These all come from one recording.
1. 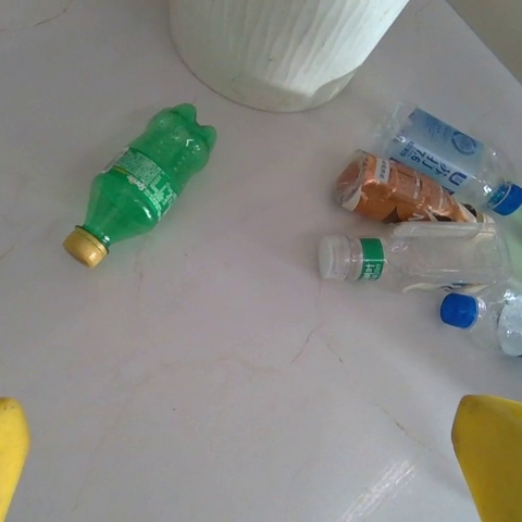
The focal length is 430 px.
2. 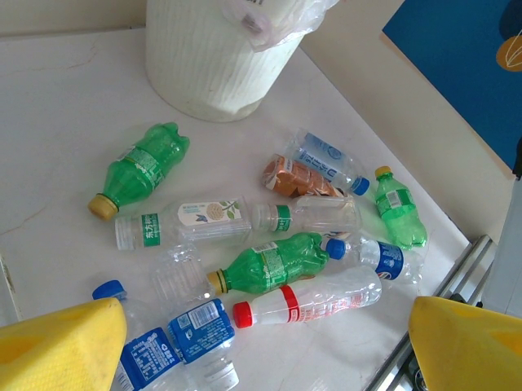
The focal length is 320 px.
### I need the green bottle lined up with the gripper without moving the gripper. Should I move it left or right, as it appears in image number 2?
right

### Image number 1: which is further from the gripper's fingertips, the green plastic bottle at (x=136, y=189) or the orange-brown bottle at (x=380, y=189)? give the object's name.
the orange-brown bottle

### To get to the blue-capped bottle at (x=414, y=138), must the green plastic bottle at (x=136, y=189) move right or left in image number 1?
right

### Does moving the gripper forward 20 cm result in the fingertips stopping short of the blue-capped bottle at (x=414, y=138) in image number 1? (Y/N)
Y

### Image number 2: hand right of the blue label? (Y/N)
Y

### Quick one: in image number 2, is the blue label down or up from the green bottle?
down

